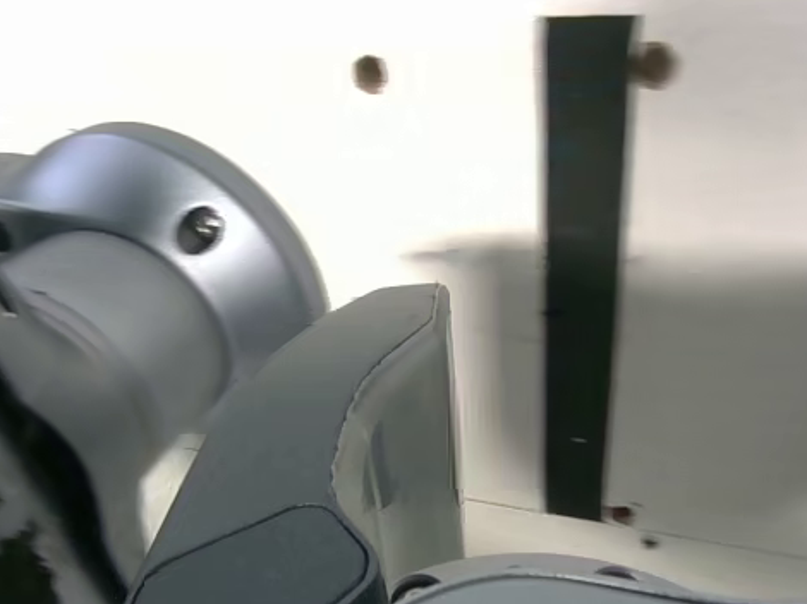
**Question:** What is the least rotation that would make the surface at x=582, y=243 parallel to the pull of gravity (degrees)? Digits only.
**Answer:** 90

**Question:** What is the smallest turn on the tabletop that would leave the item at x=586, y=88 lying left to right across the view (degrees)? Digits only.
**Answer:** 83

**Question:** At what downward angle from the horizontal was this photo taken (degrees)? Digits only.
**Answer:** 53

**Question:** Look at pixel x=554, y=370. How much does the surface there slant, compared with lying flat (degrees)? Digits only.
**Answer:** 0

